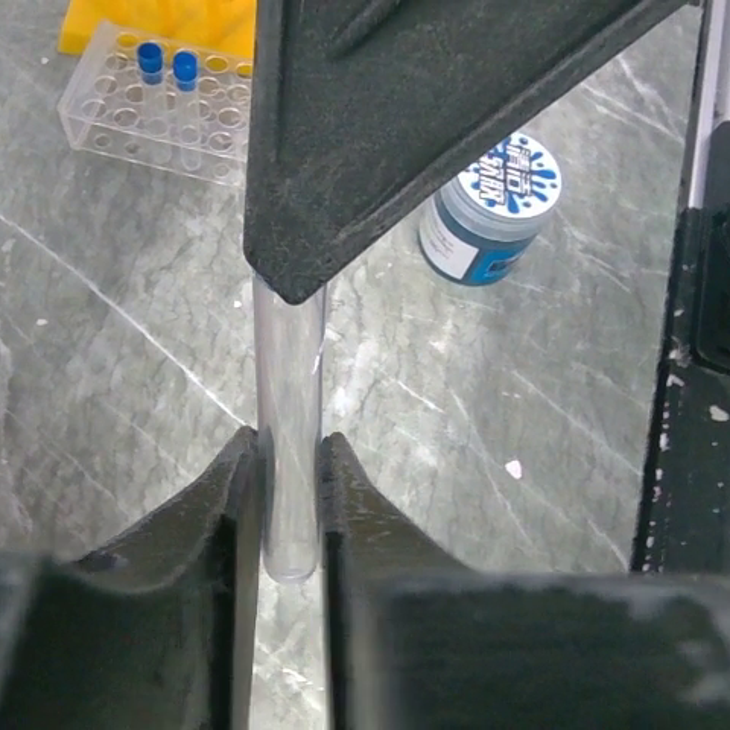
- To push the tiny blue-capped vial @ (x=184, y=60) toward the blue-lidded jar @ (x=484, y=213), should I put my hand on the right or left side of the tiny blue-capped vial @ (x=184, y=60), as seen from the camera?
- left
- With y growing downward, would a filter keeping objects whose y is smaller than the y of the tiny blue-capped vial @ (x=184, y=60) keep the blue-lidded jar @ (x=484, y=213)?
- no
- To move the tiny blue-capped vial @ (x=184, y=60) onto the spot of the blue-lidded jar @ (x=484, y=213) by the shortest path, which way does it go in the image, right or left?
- right
